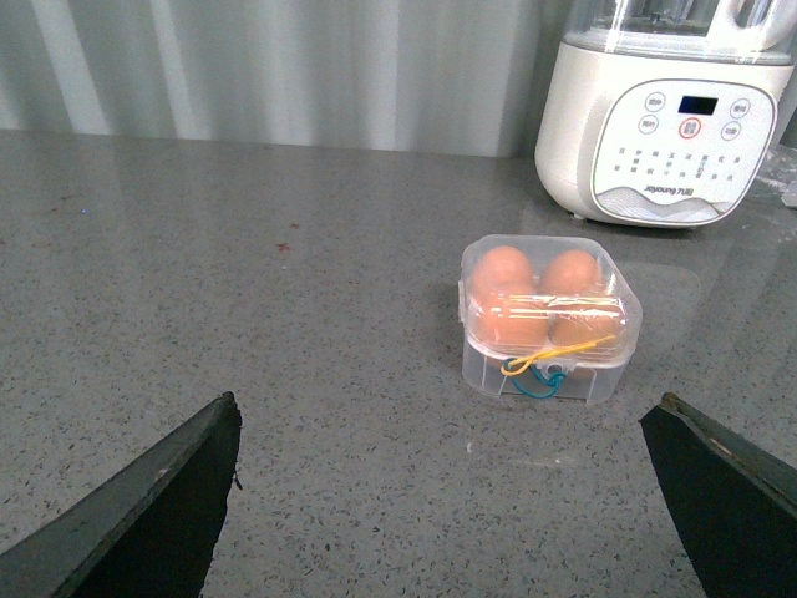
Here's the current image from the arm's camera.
Q: Are you pointing at the box at column 548, row 322 closely enough that the miss is under 40 mm? (Y/N)
Not visible? Then just say none.
A: N
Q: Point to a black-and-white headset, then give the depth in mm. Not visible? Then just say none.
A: none
